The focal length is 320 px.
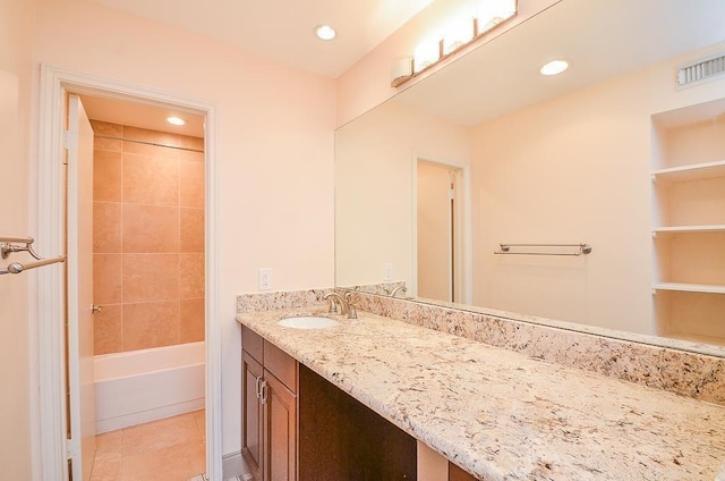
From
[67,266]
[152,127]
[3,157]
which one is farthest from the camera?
[152,127]

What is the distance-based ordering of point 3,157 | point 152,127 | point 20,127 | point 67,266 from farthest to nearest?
point 152,127 > point 67,266 > point 20,127 > point 3,157

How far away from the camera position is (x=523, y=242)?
4.13ft

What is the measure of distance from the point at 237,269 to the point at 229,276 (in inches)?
2.2

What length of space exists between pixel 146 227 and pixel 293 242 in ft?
5.43

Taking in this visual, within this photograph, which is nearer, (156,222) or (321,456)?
(321,456)

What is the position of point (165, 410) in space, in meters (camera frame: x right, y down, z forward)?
(-1.50, 1.30, 2.48)

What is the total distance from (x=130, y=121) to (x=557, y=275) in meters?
3.16

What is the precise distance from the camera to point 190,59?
170 cm

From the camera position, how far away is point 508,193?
1307 millimetres

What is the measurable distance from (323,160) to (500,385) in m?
1.67

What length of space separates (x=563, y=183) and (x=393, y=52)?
3.71ft

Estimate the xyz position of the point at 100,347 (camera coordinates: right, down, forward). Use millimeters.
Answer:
(-2092, 854, 2580)

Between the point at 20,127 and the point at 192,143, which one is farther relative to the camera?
the point at 192,143

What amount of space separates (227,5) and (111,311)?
248 cm

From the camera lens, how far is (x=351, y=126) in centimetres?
210

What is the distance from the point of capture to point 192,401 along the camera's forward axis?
2.58 m

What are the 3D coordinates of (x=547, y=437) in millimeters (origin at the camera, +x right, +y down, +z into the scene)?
(363, 386, 635)

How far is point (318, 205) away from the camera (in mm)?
2102

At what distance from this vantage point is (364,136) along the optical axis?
205 cm

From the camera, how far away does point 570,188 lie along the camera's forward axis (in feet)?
3.64

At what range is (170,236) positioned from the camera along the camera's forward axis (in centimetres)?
290

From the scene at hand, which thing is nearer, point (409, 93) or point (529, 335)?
point (529, 335)
